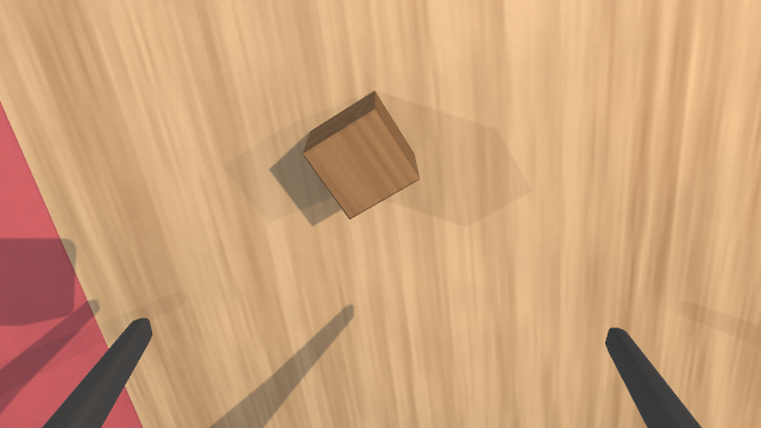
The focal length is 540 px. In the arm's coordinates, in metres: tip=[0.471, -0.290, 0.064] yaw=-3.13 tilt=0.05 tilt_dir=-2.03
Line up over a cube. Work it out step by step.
Cube: at (362, 156)
Spot straight below the gripper: (376, 193)
Error right in the image ≈ -0.004 m
Error up in the image ≈ 0.012 m
Image right, in the arm's axes = (cos(yaw), sin(yaw)) = (cos(-3.13), sin(-3.13)) = (-1.000, -0.012)
Image up, in the arm's axes = (-sin(yaw), cos(yaw)) = (0.012, -1.000)
Move = error right × image right + error up × image up = -0.004 × (-1.000, -0.012) + 0.012 × (0.012, -1.000) = (0.004, -0.012) m
New position = tip + move = (0.471, -0.290) + (0.004, -0.012) = (0.475, -0.302) m
Distance to move = √(0.004² + (-0.012)²) = 0.013 m
Lined up before moving (within 0.02 m)? 0.013 < 0.02, so yes
